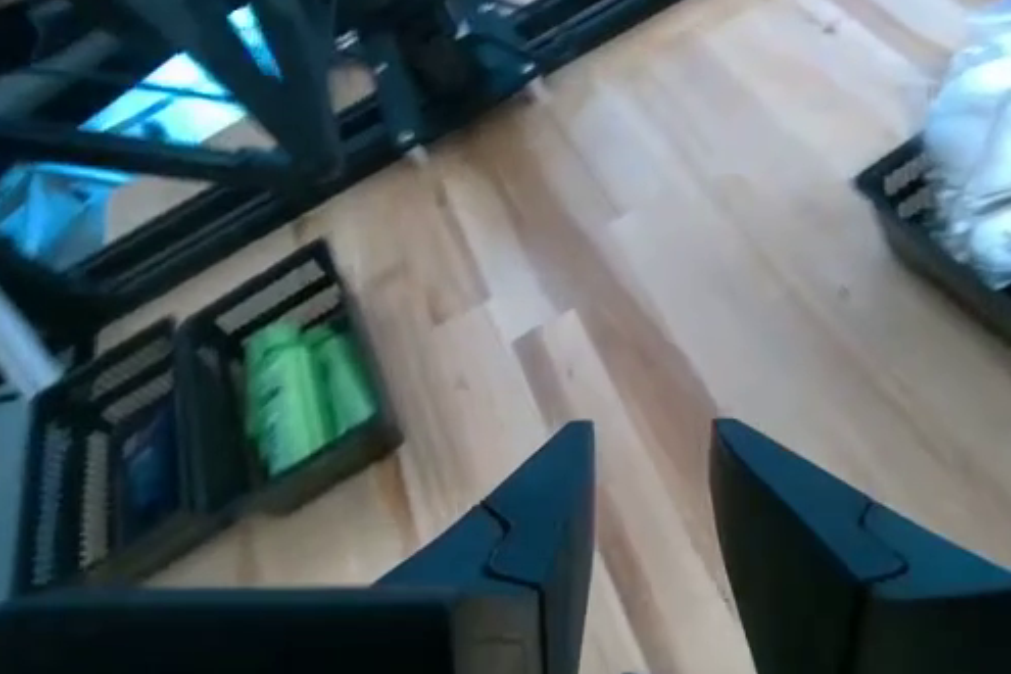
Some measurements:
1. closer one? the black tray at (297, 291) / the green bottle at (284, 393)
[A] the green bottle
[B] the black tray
[A]
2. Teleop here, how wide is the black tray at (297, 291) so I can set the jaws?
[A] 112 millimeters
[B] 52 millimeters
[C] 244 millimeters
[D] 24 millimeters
[A]
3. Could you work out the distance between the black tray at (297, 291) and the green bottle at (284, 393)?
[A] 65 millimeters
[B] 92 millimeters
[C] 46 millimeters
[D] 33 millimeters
[B]
